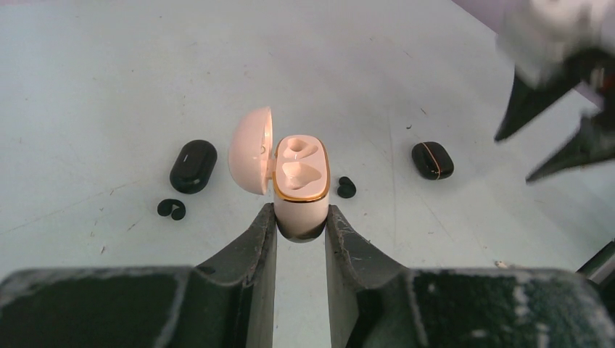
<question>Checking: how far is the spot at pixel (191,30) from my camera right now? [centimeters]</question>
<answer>49.5 centimeters</answer>
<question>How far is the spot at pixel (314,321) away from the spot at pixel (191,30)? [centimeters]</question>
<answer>46.5 centimeters</answer>
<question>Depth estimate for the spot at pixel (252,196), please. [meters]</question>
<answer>0.341 meters</answer>
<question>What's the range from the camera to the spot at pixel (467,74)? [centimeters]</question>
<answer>53.6 centimeters</answer>
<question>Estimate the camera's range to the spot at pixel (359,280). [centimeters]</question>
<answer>6.5 centimeters</answer>
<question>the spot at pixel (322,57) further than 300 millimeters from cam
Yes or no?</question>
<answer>yes</answer>
